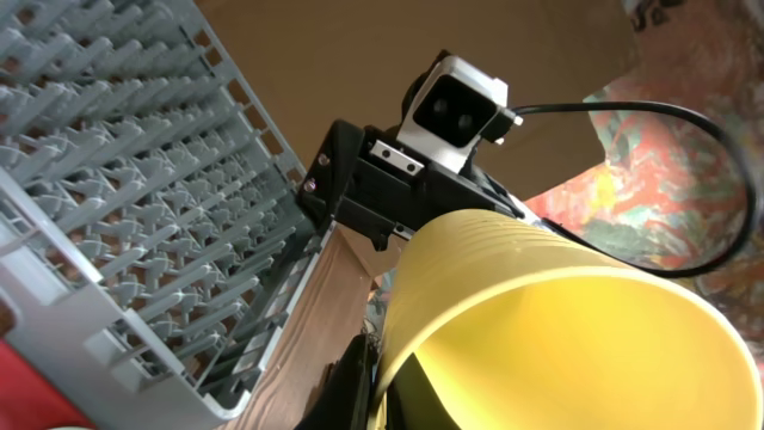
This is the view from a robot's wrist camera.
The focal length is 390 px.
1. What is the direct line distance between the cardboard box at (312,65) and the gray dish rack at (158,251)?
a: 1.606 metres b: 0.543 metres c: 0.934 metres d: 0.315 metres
b
